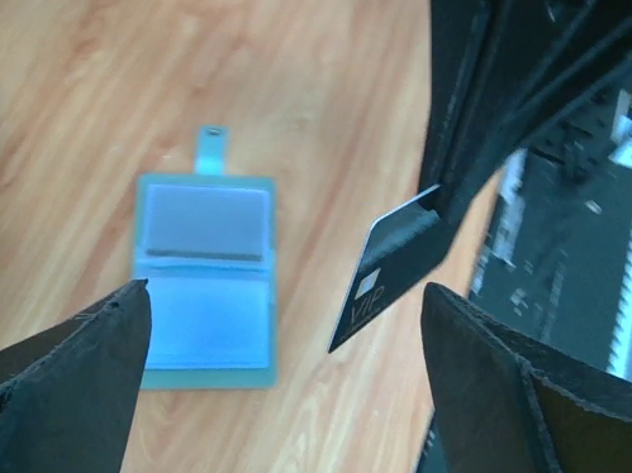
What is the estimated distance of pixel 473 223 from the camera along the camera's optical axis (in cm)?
44.9

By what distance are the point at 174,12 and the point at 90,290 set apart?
251 millimetres

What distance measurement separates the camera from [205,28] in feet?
1.528

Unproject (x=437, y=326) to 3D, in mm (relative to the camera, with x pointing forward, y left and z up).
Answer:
(137, -30, -22)

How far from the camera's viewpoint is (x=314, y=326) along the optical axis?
0.402 m

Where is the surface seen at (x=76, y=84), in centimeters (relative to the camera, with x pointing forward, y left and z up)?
(43.1, 19.4, 12.3)

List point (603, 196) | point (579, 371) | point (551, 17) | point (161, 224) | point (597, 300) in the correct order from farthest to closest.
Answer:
point (603, 196) → point (597, 300) → point (161, 224) → point (551, 17) → point (579, 371)

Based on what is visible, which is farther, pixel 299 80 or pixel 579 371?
pixel 299 80

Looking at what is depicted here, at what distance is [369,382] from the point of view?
396 mm

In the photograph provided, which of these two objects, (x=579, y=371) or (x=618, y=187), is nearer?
(x=579, y=371)

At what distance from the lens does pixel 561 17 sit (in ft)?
0.428

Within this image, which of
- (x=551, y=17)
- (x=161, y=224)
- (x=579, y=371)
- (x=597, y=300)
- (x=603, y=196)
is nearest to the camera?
(x=579, y=371)

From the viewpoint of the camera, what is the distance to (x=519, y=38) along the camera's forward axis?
0.138m

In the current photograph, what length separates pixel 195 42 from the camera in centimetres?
46.0

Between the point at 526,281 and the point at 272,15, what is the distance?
0.310 metres

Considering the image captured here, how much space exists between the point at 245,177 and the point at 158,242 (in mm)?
83

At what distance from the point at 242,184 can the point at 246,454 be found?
0.196 meters

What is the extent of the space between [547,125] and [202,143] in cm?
27.8

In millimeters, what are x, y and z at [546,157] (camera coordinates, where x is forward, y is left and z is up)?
(473, -195, 67)

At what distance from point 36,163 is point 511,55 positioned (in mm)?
373

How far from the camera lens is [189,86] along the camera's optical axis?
447 mm

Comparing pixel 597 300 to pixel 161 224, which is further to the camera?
pixel 597 300

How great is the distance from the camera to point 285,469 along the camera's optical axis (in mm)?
369
